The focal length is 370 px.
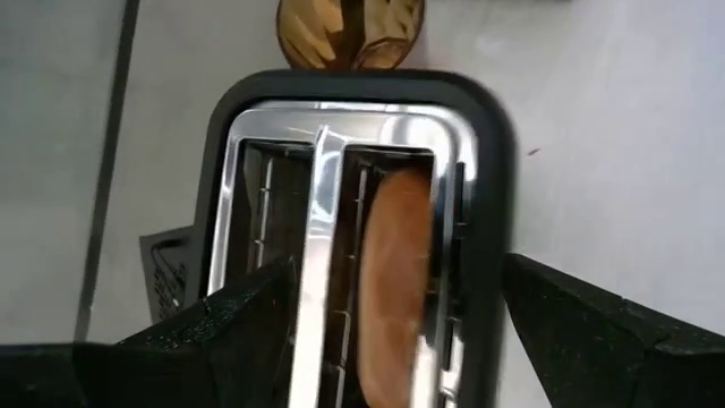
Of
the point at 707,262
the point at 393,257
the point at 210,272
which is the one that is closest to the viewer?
the point at 393,257

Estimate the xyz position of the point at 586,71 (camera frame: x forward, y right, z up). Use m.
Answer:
(0.273, 0.166, 0.102)

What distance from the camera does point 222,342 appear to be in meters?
0.063

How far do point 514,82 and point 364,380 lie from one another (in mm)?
258

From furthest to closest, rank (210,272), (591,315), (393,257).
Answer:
(210,272) > (393,257) > (591,315)

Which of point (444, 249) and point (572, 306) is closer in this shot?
point (572, 306)

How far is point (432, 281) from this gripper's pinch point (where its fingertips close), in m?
0.015

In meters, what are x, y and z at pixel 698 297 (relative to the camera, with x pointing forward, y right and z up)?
(0.252, 0.231, -0.062)

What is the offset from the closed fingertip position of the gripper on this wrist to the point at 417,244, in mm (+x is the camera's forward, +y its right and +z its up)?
(8, 6, 7)

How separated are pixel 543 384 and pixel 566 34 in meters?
0.281

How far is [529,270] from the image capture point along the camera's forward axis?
9.1cm

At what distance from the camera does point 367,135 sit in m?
0.127

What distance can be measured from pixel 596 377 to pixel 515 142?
24.3 cm

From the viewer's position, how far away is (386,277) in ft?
0.381

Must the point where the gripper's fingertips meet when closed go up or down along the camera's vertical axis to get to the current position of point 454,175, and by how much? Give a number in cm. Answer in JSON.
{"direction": "up", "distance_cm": 3.0}

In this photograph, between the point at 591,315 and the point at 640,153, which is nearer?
the point at 591,315

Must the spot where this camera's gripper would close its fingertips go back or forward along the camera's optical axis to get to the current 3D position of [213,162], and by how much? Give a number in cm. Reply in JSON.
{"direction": "forward", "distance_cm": 3.6}

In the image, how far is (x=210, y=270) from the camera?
14.3 cm

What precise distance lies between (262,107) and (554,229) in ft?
0.775

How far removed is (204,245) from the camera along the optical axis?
145 millimetres

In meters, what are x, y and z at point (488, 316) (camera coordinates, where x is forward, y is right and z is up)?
(0.124, 0.042, -0.037)

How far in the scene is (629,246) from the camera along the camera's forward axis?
0.866 ft

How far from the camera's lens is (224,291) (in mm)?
79

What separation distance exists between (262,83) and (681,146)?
0.940 feet

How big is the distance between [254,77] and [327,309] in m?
0.094

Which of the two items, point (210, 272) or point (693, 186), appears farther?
point (693, 186)

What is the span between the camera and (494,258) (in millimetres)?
123
